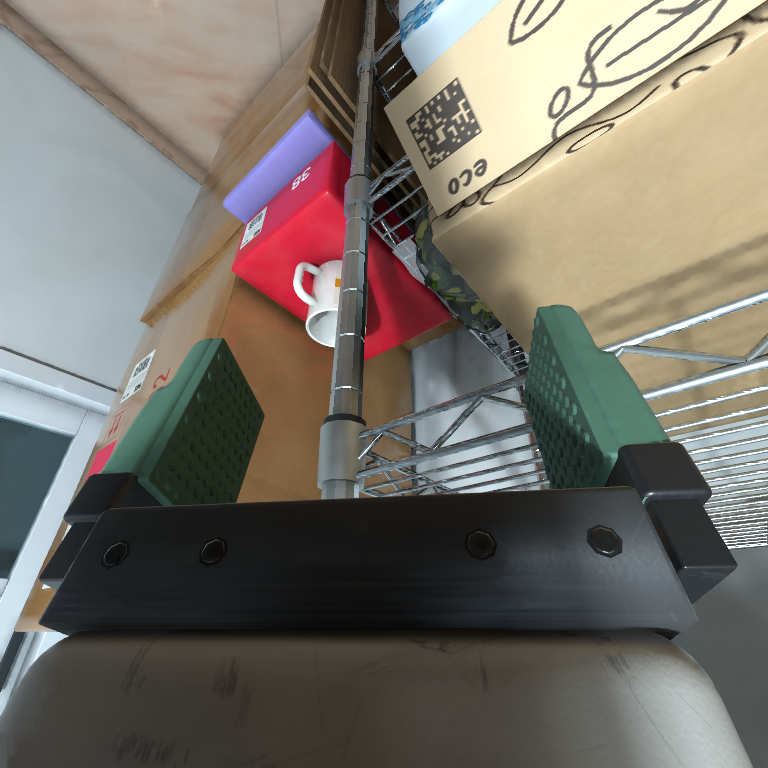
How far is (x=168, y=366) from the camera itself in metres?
0.607

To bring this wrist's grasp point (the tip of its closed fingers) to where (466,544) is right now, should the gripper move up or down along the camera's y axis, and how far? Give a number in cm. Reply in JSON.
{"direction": "down", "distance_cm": 3.0}

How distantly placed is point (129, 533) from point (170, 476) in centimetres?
2.6

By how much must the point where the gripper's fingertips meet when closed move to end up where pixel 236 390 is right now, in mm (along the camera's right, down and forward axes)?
(-48, 7, -2)

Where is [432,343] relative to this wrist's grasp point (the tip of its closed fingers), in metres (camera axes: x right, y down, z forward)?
(0.125, -0.098, 0.871)

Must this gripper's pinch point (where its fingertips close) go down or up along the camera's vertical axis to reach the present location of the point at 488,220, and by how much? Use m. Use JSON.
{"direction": "up", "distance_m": 0.093}

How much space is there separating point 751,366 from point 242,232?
68.2cm

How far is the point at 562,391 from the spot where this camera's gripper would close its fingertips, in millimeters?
57

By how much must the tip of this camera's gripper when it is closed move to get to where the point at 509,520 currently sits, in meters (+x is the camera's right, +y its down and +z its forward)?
(0.020, 0.027, -0.070)

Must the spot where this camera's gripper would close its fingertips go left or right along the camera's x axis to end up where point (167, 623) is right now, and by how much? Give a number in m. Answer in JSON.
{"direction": "left", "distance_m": 0.031}

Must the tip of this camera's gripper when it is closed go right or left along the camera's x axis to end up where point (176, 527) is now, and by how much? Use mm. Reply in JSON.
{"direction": "left", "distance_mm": 36}

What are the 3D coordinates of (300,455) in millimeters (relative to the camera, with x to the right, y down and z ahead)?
(-121, 103, 567)

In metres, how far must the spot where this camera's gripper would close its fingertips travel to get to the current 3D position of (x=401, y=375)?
0.746

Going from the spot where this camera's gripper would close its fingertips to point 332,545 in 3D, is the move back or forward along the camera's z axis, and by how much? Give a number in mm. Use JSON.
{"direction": "back", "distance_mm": 69}

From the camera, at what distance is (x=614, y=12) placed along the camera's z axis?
181mm

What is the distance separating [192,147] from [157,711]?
1.626 meters

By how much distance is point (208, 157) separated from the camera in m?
1.335

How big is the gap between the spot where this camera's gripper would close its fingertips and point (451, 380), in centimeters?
79.5

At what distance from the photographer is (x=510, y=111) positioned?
0.211m

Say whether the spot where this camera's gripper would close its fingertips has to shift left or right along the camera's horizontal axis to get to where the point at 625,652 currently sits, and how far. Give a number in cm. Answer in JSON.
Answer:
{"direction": "right", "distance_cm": 3.0}
